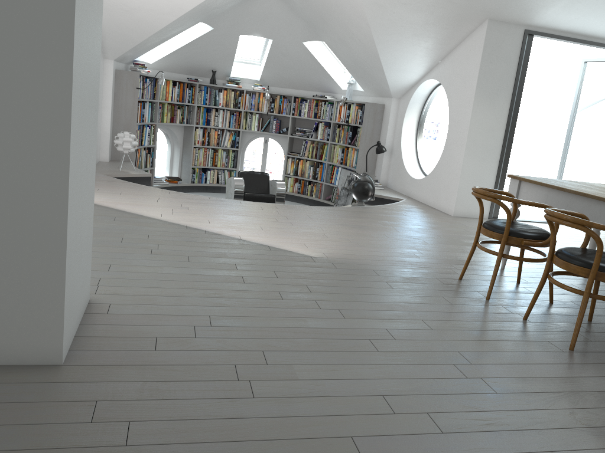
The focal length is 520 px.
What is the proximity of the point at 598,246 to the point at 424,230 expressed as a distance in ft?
9.38

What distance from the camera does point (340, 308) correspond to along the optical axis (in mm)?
3095

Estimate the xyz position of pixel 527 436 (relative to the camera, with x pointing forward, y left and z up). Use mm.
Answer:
(2012, -864, -867)

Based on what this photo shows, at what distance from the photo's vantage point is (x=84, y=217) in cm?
239

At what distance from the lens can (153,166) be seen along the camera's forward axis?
9084 millimetres

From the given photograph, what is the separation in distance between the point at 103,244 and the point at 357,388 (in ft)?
7.64

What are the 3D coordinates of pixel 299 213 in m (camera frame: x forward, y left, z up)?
(5.71, 0.03, -0.03)

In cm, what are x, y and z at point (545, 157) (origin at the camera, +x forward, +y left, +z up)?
(976, -452, 100)

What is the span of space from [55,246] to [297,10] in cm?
688

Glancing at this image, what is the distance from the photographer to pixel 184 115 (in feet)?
31.5

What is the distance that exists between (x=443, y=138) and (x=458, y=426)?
31.5 metres

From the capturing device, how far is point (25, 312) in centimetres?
203

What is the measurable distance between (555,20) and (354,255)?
426 centimetres

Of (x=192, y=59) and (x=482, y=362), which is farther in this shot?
(x=192, y=59)

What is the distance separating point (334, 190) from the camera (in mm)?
9702

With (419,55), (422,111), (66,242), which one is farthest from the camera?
(422,111)

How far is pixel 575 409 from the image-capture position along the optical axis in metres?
2.26

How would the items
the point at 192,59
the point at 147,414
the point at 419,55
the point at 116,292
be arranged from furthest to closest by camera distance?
the point at 192,59, the point at 419,55, the point at 116,292, the point at 147,414

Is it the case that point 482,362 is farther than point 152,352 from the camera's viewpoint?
Yes

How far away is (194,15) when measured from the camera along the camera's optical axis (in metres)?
6.89

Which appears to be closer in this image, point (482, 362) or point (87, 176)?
point (87, 176)

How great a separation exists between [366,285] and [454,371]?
3.80 ft

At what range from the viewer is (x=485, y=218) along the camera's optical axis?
22.6ft
